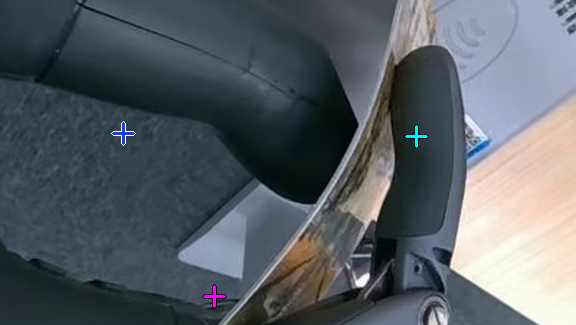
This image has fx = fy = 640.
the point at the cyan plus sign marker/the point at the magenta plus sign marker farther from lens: the point at the magenta plus sign marker
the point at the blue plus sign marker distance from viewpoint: 1.174 m
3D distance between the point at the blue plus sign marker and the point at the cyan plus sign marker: 1.090 m
